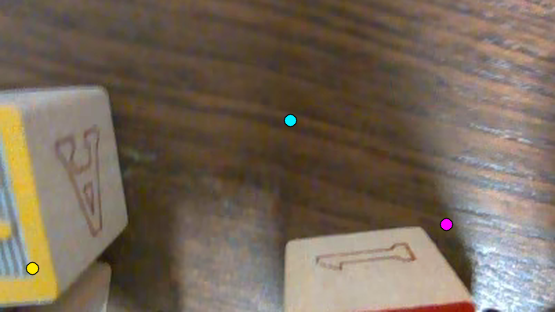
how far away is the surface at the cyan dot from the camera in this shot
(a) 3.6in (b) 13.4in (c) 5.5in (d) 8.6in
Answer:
a
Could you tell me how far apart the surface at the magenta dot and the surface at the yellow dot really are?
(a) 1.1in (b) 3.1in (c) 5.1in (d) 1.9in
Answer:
b
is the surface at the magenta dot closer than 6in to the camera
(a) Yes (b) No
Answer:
a
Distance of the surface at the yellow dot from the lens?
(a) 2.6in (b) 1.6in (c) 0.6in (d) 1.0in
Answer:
a
